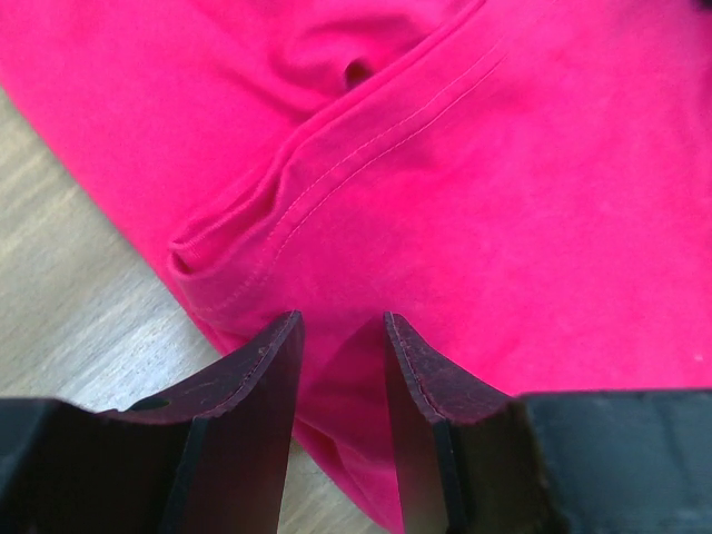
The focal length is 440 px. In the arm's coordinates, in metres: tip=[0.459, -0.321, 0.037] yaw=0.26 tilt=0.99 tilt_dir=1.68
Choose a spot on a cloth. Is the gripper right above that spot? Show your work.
Cloth: at (503, 189)
Where the gripper would land: (339, 320)
Offset right in the image: about 0.065 m
Offset up in the image: about 0.050 m
Image right, in the arm's axes = (cos(yaw), sin(yaw)) = (cos(0.26), sin(0.26)) = (0.966, 0.257)
Image up, in the arm's axes = (-sin(yaw), cos(yaw)) = (-0.257, 0.966)
Move = offset right * image right + offset up * image up = 0.065 * (0.966, 0.257) + 0.050 * (-0.257, 0.966) = (0.050, 0.065) m
Target = tip + move = (0.459, -0.321) + (0.050, 0.065) = (0.509, -0.256) m
Length of the move = sqrt(0.050^2 + 0.065^2) = 0.082 m
Lined up (within 0.02 m)? 0.082 >= 0.02, so no
